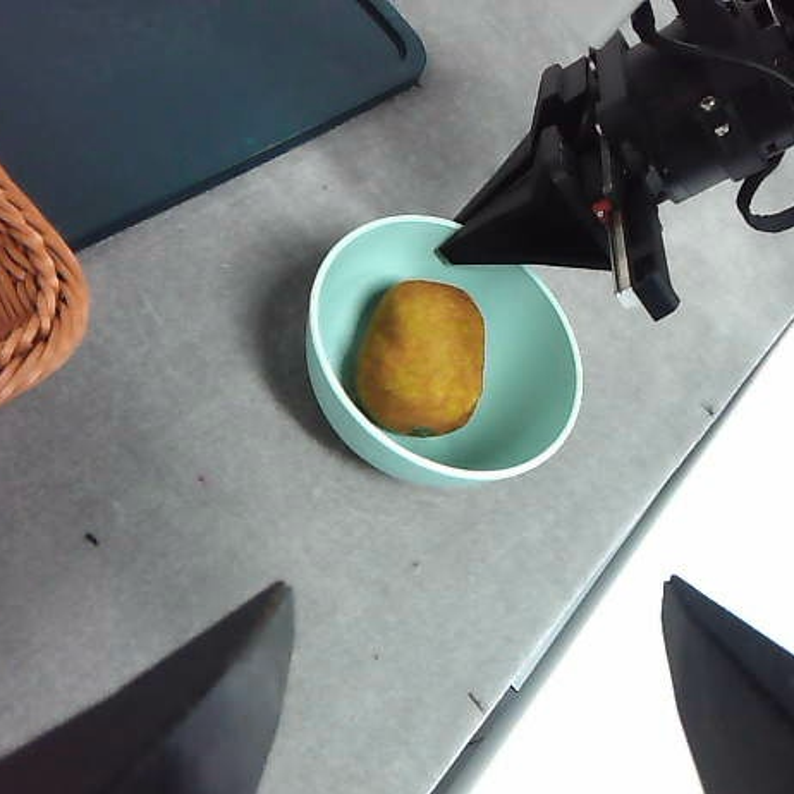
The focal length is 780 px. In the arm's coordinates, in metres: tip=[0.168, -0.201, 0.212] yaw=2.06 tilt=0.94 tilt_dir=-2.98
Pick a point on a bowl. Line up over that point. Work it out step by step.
Bowl: at (519, 404)
Going straight down, the gripper lands at: (269, 746)
Gap right in the picture ≈ 0.087 m
Gap up in the picture ≈ 0.140 m
Picture right, in the arm's axes = (cos(yaw), sin(yaw)) = (cos(2.06), sin(2.06)) = (-0.470, 0.883)
Picture up, in the arm's axes = (-sin(yaw), cos(yaw)) = (-0.883, -0.470)
Move = gap right × picture right + gap up × picture up = 0.087 × (-0.470, 0.883) + 0.140 × (-0.883, -0.470) = (-0.165, 0.011) m
Goal = tip + move = (0.168, -0.201) + (-0.165, 0.011) = (0.003, -0.190) m
Length of the move = √((-0.165)² + 0.011²) = 0.165 m
Lined up to begin with (within 0.02 m)? 0.165 ≥ 0.02, so no
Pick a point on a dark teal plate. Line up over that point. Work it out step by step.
Dark teal plate: at (177, 88)
Going straight down, the gripper lands at: (269, 746)
Gap right in the picture ≈ -0.081 m
Gap up in the picture ≈ 0.276 m
Picture right, in the arm's axes = (cos(yaw), sin(yaw)) = (cos(2.06), sin(2.06)) = (-0.470, 0.883)
Picture up, in the arm's axes = (-sin(yaw), cos(yaw)) = (-0.883, -0.470)
Move = gap right × picture right + gap up × picture up = -0.081 × (-0.470, 0.883) + 0.276 × (-0.883, -0.470) = (-0.206, -0.201) m
Goal = tip + move = (0.168, -0.201) + (-0.206, -0.201) = (-0.038, -0.402) m
Length of the move = √((-0.206)² + (-0.201)²) = 0.288 m
Lined up to begin with (within 0.02 m)? 0.288 ≥ 0.02, so no
